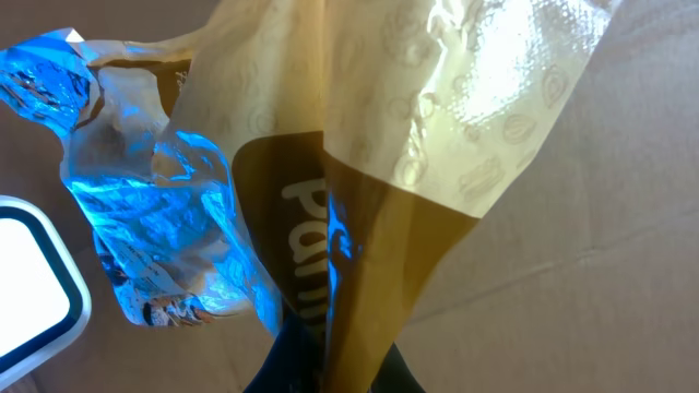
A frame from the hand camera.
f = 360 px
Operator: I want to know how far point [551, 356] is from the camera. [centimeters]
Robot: 27.5 cm
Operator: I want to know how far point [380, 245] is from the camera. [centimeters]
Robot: 6.6 cm
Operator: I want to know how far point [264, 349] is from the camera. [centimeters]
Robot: 26.6 cm
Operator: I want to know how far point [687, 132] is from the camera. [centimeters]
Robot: 25.3 cm
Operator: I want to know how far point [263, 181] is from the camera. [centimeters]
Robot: 7.9 cm
